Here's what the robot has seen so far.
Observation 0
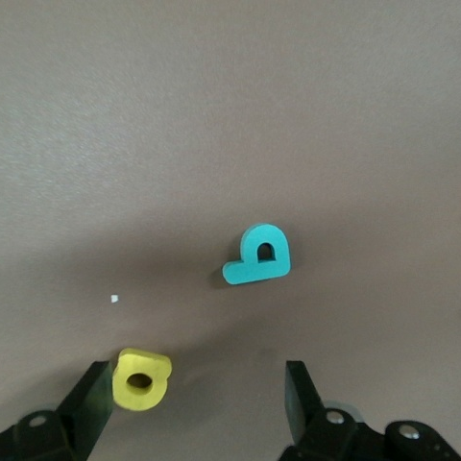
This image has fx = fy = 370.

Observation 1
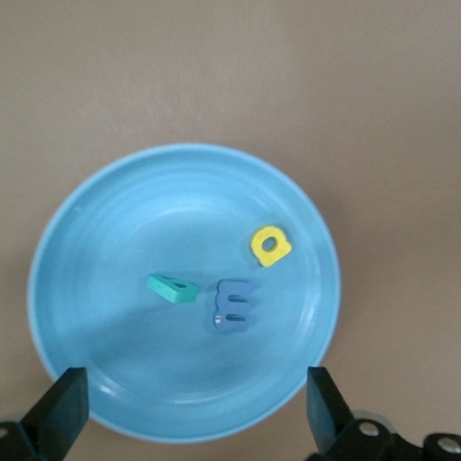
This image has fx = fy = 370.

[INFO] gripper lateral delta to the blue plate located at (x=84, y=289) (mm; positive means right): -79
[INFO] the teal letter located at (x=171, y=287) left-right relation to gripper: left
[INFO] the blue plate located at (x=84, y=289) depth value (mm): 241
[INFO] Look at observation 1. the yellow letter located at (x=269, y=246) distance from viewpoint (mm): 260
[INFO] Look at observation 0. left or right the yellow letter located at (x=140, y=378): left
